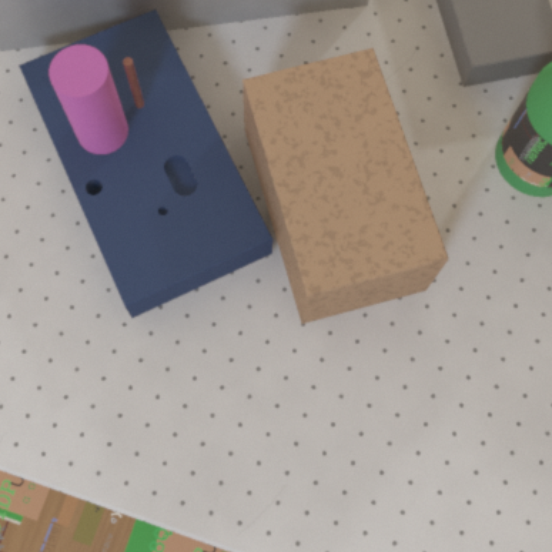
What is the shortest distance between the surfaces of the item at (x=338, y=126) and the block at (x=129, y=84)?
0.4 cm

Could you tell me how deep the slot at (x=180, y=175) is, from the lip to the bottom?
0.5 cm

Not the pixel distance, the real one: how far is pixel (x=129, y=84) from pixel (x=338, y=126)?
12.2 cm

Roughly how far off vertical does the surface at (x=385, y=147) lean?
90°

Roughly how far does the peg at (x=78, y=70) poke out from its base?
6.6 cm

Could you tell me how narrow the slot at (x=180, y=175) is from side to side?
1.3 cm

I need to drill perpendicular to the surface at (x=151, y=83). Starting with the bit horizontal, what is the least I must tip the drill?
90°

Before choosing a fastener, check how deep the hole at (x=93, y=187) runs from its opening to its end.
1.3 cm

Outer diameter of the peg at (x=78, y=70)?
2.7 cm

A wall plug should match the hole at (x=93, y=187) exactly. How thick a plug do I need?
0.9 cm

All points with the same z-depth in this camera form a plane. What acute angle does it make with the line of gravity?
75°

